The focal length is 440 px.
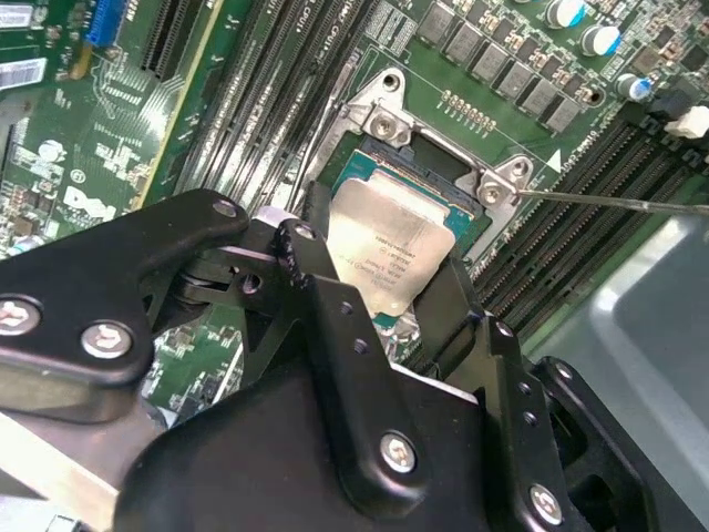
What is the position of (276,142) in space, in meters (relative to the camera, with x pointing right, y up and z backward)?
(-0.027, 0.043, -0.155)

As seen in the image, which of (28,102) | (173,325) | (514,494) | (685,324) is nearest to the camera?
(514,494)

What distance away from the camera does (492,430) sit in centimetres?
8.2

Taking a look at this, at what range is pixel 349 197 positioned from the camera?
0.447 feet

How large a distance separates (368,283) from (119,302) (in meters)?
0.09

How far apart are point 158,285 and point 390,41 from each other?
0.348 feet

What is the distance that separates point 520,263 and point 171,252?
0.14m

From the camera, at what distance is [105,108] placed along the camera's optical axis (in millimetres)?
152

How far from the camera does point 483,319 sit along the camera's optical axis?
0.12 m

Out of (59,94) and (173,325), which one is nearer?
(173,325)

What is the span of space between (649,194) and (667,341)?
0.05 meters

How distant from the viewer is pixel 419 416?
7.9 centimetres

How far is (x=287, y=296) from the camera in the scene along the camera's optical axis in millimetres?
97

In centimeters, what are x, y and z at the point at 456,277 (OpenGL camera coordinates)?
(3.3, -0.4, -13.8)

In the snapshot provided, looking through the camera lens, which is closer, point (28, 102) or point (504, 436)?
point (504, 436)

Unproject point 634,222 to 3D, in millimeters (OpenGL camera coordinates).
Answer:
(109, 16, -169)

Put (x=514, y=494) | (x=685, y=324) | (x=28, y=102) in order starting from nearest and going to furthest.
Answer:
(x=514, y=494)
(x=28, y=102)
(x=685, y=324)

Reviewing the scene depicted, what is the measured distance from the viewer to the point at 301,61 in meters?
0.14

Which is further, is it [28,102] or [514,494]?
[28,102]

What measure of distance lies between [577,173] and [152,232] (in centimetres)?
14.6

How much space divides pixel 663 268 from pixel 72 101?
22.6cm

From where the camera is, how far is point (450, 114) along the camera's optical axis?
0.496 feet

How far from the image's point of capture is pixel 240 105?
149 mm
